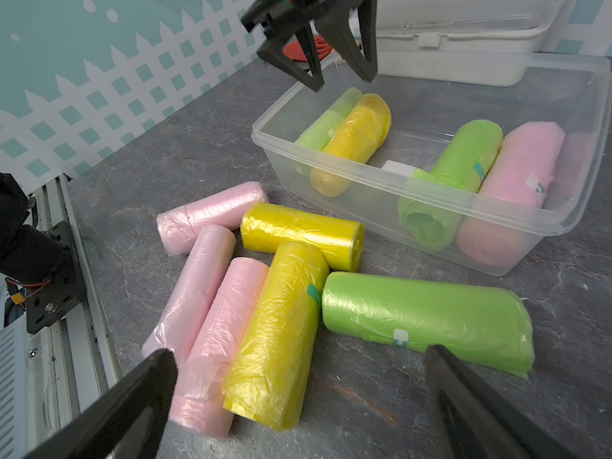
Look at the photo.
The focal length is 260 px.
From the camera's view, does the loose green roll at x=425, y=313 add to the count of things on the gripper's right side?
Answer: yes
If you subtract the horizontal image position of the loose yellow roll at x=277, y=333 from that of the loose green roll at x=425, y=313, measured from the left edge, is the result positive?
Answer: yes
